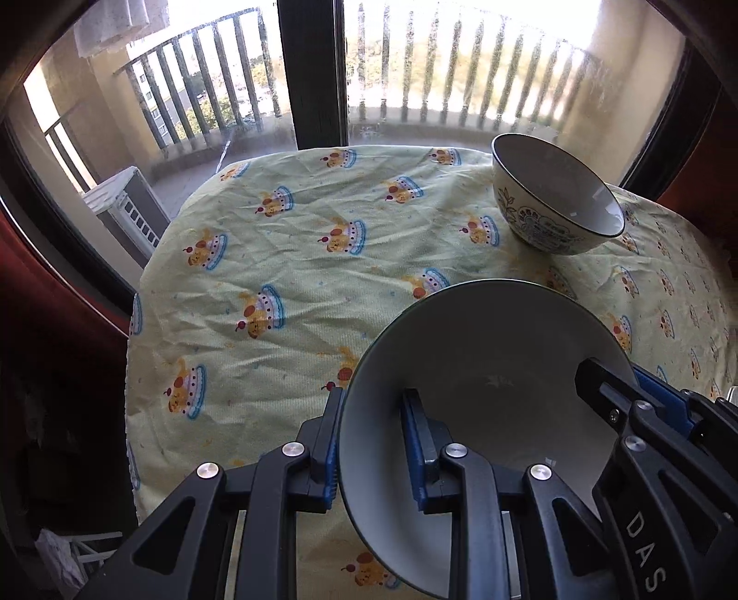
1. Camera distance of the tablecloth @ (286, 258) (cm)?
20.1 cm
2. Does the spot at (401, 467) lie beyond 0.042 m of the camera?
yes
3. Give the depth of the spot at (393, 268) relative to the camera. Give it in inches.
7.8 in
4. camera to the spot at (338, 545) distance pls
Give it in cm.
12.2 cm
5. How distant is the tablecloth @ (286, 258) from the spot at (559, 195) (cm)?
24.5 cm
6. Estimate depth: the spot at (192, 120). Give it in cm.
128.6 cm
